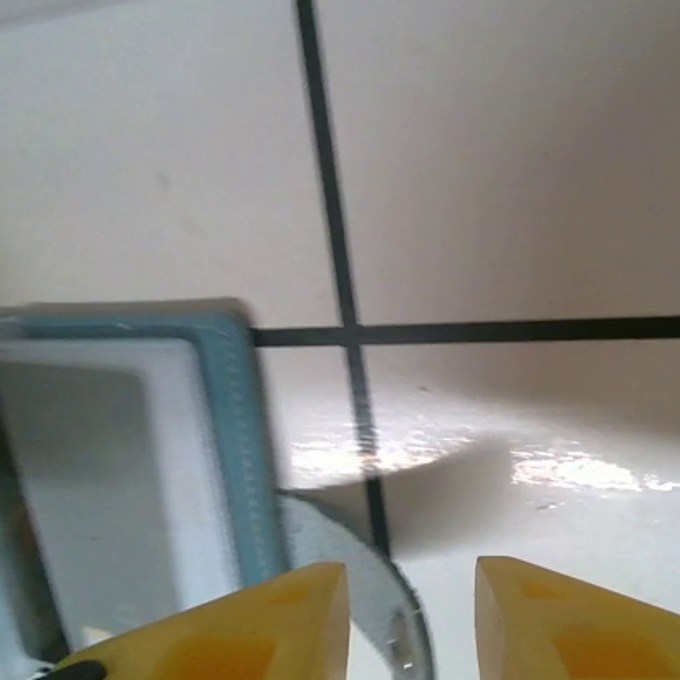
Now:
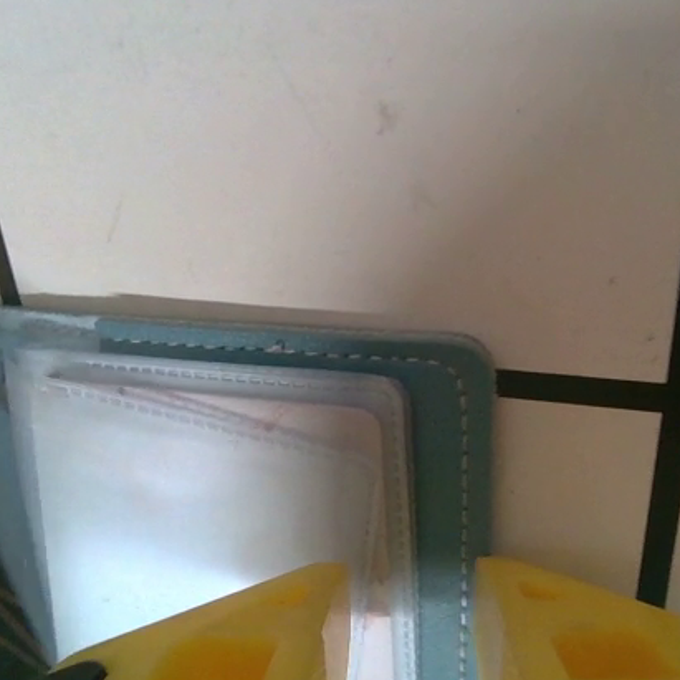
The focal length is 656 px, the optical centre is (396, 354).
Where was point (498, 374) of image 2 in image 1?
[250, 332]
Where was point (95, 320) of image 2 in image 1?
[19, 319]
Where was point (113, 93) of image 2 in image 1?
[19, 179]
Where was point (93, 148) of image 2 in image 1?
[11, 213]
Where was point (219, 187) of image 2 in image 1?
[82, 230]
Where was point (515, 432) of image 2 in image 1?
[267, 370]
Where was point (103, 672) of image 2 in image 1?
on the gripper
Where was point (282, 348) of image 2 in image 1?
[124, 328]
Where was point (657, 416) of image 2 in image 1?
[340, 348]
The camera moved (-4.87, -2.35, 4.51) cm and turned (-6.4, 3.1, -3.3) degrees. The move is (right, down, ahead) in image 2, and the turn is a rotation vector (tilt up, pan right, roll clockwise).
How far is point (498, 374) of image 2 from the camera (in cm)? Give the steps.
Match in image 1: (250, 332)
Lens distortion: small
Corrected for the turn = (250, 332) rotated by (6.4, -3.1, 3.3) degrees = (214, 248)
Parallax in x = 214 − 498 = -284 px
Pixels from centre = 214 − 396 = -182 px
Depth = (focal length × move right − pixels from centre × move ahead) ÷ parallax = (656 × (-4.87) − (-182) × 4.51) ÷ (-284) = (-3194.72 − (-820.82)) ÷ (-284) = -2373.9 ÷ (-284) = 8.4 cm
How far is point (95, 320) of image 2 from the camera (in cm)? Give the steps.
Match in image 1: (19, 319)
Lens distortion: small
Corrected for the turn = (19, 319) rotated by (6.4, -3.1, 3.3) degrees = (-31, 218)
Parallax in x = -31 − 95 = -126 px
Pixels from centre = -31 − 396 = -427 px
Depth = (focal length × move right − pixels from centre × move ahead) ÷ parallax = (656 × (-4.87) − (-427) × 4.51) ÷ (-126) = (-3194.72 − (-1925.77)) ÷ (-126) = -1268.95 ÷ (-126) = 10.1 cm
